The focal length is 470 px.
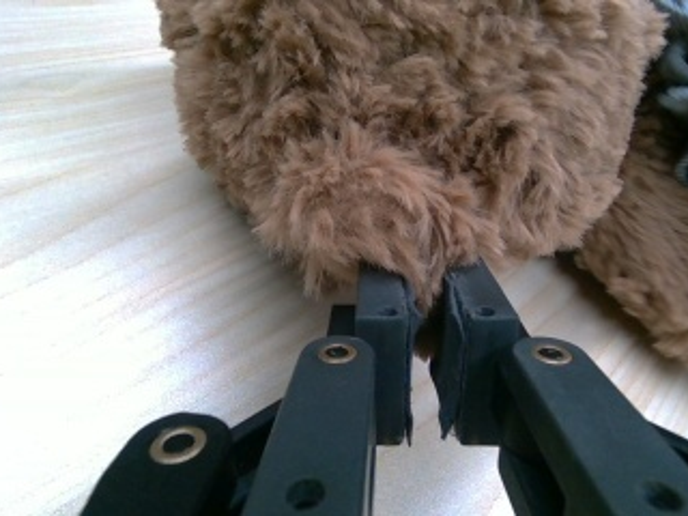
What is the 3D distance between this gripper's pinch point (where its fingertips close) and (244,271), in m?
0.056

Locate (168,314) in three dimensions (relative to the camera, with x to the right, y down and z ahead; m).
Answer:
(-0.046, 0.015, 0.128)

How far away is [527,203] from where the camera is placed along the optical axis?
0.312 ft

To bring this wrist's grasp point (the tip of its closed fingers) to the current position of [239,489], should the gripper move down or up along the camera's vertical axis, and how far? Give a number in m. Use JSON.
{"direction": "down", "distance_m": 0.023}

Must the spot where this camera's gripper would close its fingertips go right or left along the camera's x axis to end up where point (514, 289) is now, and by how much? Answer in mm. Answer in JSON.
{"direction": "right", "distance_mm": 44}

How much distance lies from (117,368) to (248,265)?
0.045 m

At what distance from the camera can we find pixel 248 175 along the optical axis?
0.351ft

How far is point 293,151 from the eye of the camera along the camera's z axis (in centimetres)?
9.6

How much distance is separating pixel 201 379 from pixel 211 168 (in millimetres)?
56

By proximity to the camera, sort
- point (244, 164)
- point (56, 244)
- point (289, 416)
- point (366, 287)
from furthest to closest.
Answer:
point (56, 244), point (244, 164), point (366, 287), point (289, 416)

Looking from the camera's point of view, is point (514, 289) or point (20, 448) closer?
point (20, 448)

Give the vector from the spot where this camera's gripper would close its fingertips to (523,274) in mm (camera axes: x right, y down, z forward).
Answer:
(49, -2, 56)

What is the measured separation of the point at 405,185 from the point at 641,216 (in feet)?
0.347

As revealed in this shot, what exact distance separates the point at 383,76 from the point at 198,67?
4.3cm

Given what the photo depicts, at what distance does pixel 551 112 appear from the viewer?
0.300ft

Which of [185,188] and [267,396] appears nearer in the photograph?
[267,396]

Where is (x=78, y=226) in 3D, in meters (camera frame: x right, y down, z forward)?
(-0.077, -0.009, 0.140)

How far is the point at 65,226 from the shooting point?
5.47 inches

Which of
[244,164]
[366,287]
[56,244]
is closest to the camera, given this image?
[366,287]

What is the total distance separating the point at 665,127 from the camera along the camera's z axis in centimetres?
14.1

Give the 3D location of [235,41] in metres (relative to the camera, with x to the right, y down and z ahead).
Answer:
(-0.022, -0.044, 0.097)

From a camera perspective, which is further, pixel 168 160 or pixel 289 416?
pixel 168 160

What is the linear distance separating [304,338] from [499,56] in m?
0.086

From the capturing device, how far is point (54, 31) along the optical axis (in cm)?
20.2

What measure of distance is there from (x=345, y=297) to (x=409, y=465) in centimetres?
4.9

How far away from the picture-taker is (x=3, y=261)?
0.419ft

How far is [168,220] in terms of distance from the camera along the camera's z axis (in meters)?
0.149
